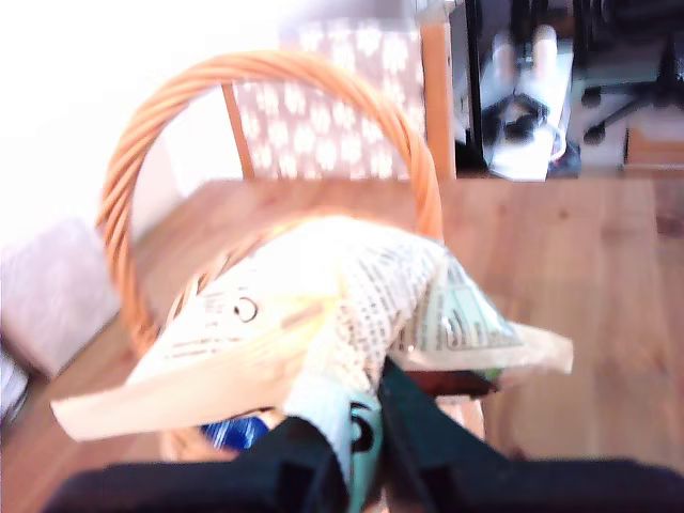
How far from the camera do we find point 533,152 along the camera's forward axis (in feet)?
4.216

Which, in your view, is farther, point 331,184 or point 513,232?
point 331,184

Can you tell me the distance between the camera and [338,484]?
0.091 metres

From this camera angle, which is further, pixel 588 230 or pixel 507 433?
pixel 588 230

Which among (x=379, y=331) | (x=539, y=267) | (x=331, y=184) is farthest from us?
(x=331, y=184)

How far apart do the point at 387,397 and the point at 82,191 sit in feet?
1.947

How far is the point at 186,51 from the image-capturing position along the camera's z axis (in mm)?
712

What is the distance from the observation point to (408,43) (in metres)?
0.553

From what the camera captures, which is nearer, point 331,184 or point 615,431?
point 615,431

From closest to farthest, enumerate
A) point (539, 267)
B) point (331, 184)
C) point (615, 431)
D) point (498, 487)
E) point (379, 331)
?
point (498, 487), point (379, 331), point (615, 431), point (539, 267), point (331, 184)

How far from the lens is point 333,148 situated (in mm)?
661

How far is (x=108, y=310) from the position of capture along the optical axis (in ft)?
1.710

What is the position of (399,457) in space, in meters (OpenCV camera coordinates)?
(0.009, 0.036, 0.088)

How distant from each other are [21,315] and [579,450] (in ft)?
1.519

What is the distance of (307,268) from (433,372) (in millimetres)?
46

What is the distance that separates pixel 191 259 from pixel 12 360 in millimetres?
206

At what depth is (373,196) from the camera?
612 mm

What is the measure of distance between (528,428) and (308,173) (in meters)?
0.477

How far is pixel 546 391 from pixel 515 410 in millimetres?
27

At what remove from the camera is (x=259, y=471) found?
5.7 cm

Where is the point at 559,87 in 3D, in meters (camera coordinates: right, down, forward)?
(0.693, -0.578, 1.604)

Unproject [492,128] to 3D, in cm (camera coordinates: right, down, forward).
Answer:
(42.0, -39.3, 142.7)

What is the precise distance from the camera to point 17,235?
1.474 ft
